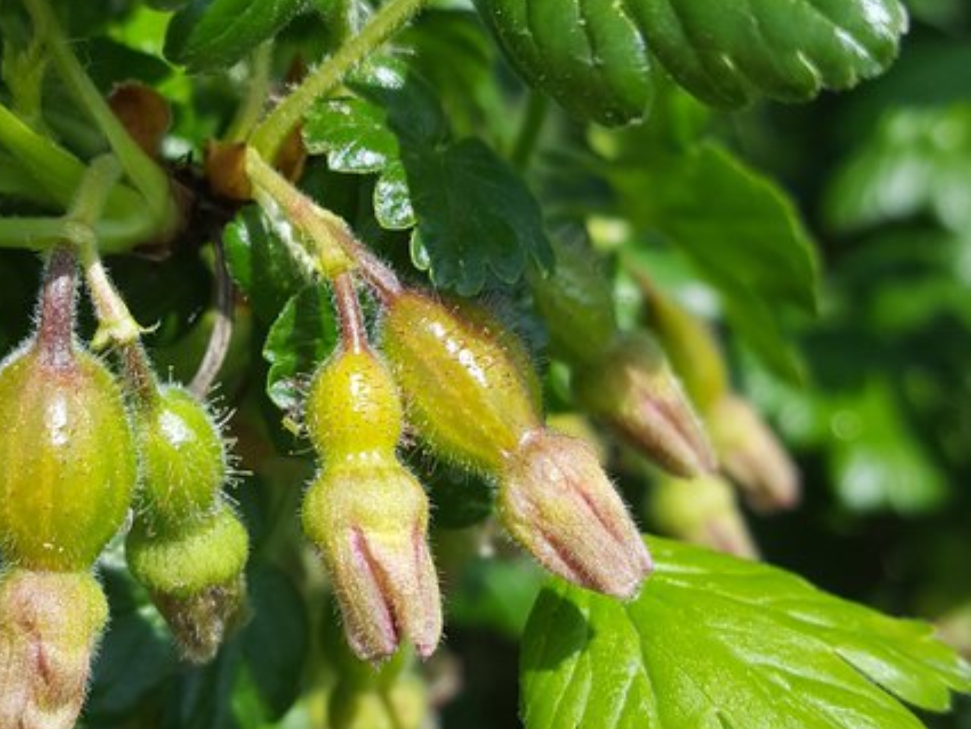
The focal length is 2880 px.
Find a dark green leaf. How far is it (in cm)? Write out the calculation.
Location: (432, 183)
Edge pixels: (339, 99), (524, 270)
Size in pixels = sqrt((524 - 339)^2 + (270 - 99)^2) = 252 px
Physical size: about 1.2 cm
Depth = focal length * physical size / size in pixels = 2880 * 1.2 / 252 = 13.7 cm
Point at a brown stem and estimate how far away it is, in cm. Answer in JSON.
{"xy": [220, 325], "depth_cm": 14.1}
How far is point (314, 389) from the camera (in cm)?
13.2
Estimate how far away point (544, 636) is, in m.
0.143
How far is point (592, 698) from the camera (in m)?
0.140
